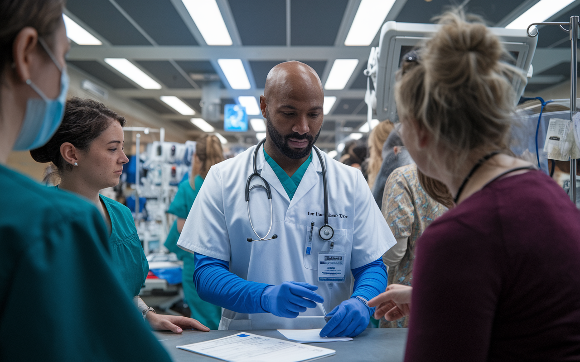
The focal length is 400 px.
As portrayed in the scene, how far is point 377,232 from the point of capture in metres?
1.56

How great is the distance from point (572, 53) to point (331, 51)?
462 cm

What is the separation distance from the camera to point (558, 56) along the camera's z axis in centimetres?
584

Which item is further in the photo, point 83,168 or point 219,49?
point 219,49

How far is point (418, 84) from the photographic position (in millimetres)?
760

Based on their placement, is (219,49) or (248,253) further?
(219,49)

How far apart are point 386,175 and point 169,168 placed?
380cm

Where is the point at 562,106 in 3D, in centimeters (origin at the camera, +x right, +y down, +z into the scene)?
(112, -31, 164)

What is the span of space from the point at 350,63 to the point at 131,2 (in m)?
3.41

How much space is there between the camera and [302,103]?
1526 millimetres

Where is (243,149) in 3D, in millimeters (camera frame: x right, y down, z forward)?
(-1108, -751, 9531)

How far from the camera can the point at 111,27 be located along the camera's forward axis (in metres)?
5.19

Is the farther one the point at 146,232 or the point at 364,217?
the point at 146,232

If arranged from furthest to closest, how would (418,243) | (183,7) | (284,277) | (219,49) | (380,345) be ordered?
1. (219,49)
2. (183,7)
3. (284,277)
4. (380,345)
5. (418,243)

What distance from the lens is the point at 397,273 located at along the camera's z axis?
199 centimetres

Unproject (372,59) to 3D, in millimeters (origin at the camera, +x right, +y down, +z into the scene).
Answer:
(468, -693, 2275)

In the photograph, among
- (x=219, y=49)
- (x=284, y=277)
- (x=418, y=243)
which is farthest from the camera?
(x=219, y=49)

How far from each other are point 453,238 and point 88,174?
139 centimetres

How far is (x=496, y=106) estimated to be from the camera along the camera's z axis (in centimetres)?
70

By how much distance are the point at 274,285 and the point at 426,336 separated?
0.76 meters

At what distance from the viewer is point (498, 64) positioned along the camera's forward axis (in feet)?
2.35

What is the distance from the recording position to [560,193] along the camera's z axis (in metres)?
0.69

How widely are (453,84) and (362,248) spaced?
3.02 feet
